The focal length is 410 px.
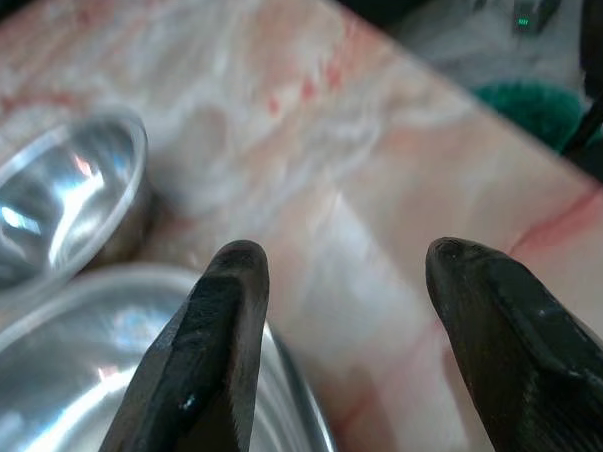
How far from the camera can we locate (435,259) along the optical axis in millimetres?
96

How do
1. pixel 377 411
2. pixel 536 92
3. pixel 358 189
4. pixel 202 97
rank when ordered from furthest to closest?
pixel 536 92, pixel 202 97, pixel 358 189, pixel 377 411

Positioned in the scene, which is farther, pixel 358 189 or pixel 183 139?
pixel 183 139

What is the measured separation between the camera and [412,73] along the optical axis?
0.718ft

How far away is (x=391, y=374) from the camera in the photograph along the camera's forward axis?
0.14 m

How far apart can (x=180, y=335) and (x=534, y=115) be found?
3.191 ft

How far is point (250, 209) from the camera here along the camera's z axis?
0.670 feet

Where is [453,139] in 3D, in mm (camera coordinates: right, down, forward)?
(70, -40, 184)

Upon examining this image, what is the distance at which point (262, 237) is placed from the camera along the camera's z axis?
0.628ft

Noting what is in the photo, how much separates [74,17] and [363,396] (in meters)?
0.59

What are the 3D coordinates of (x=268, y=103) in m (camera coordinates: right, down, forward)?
(-0.020, -0.076, 0.249)

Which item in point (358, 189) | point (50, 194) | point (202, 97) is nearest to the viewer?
point (358, 189)

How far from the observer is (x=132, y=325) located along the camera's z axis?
155 millimetres

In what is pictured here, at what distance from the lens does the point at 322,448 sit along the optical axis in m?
0.11

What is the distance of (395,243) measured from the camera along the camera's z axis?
0.17 m

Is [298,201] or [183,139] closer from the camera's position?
[298,201]

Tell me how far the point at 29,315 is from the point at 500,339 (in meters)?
0.15

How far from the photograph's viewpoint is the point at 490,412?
0.07 metres

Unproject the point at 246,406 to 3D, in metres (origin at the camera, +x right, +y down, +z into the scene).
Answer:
(-0.009, 0.031, 0.069)

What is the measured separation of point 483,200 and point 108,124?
18.7 centimetres

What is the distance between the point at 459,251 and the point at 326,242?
0.299 feet
